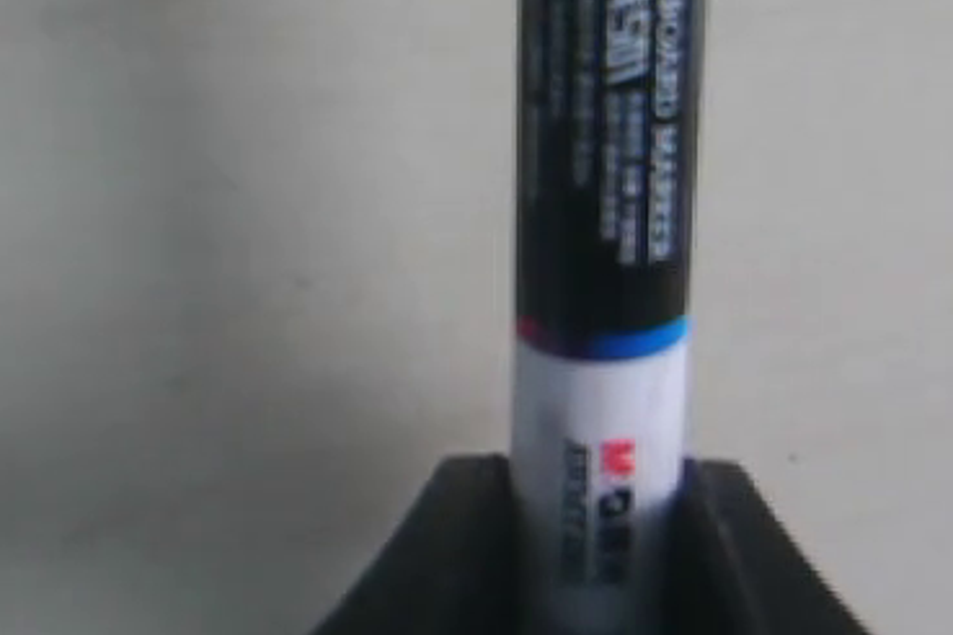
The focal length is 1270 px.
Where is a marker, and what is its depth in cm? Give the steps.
Location: (600, 171)
Endpoints: (515, 271), (688, 274)
Size in the image = sqrt((688 - 515)^2 + (274 - 271)^2) = 173 px
Actual size ≈ 1.3 cm
Depth = focal length * actual size / size in the image = 1270 * 1.3 / 173 = 9.5 cm
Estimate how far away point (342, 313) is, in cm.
13.1
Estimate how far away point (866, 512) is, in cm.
14.2
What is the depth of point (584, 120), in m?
0.090
